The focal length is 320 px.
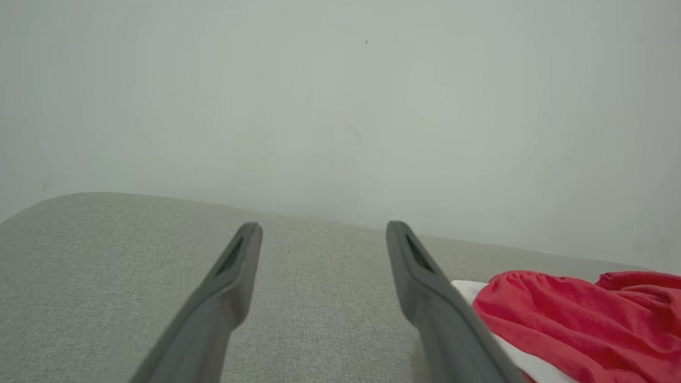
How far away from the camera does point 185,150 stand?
59.6 cm

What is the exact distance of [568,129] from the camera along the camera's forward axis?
0.69m

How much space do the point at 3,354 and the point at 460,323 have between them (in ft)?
0.85

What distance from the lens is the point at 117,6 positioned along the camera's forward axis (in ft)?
1.55

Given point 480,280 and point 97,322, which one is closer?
point 97,322

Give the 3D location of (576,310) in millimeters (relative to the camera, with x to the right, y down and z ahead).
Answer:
(164, 83, 228)

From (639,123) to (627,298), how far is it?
0.69 m

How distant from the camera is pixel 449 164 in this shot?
0.69 m

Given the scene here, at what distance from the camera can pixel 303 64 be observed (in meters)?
0.56

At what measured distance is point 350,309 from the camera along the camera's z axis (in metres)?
0.27

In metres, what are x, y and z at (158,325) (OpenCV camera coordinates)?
(-0.127, 0.095, 0.212)

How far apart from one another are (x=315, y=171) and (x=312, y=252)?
332mm

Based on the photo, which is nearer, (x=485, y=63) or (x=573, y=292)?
(x=573, y=292)

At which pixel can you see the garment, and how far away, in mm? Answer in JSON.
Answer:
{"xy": [598, 334], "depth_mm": 215}

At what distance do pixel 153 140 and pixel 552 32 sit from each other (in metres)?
0.78

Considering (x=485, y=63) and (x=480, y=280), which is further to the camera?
(x=485, y=63)

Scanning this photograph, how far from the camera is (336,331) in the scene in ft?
0.81

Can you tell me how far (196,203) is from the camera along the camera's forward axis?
406mm
